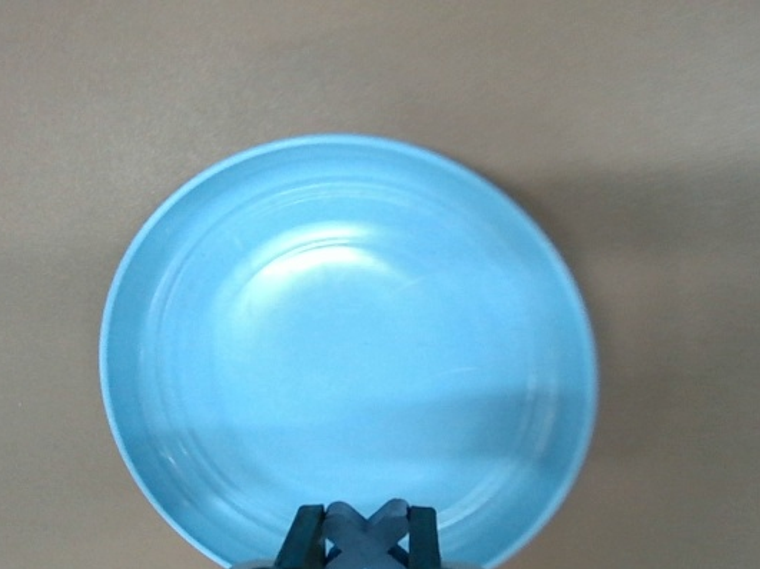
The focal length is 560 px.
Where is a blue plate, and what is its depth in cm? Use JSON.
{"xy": [342, 322], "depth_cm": 23.6}
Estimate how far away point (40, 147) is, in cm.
22.9
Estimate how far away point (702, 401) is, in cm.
24.0
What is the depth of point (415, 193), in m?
0.214
